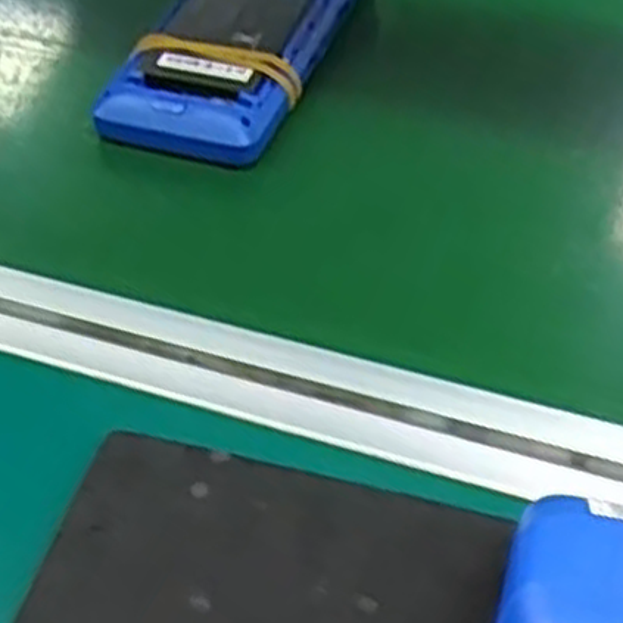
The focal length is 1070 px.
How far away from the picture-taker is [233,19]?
53.1 centimetres

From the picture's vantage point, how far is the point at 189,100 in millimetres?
492

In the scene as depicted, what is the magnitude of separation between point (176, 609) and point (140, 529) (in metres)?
0.033

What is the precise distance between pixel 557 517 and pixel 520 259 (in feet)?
1.881

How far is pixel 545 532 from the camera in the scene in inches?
10.79

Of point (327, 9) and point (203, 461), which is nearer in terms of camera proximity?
point (203, 461)

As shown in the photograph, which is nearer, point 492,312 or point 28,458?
point 28,458

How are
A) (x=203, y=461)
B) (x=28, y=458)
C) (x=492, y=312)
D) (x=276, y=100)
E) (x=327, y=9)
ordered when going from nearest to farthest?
(x=203, y=461), (x=28, y=458), (x=276, y=100), (x=327, y=9), (x=492, y=312)

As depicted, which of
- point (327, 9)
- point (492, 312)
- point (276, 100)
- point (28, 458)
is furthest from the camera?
point (492, 312)

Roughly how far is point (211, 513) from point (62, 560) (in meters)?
0.050

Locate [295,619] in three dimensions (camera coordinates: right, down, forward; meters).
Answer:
(-0.005, 0.090, 0.304)

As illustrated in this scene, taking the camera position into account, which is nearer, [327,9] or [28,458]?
[28,458]

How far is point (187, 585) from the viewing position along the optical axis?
0.313 meters

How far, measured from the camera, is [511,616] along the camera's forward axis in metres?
0.264

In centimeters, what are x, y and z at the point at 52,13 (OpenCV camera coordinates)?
(-13.9, -15.7, 58.8)

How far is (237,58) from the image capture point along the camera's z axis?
1.673 ft

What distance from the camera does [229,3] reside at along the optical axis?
0.541m

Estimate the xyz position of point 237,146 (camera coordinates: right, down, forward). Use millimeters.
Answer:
(-32, -70, 472)

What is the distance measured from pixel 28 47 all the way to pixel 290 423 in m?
0.286

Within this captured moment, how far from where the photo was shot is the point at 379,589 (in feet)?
1.037

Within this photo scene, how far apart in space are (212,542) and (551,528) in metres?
0.106

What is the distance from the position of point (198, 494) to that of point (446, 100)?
50.9 cm

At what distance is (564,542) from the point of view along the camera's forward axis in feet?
0.883
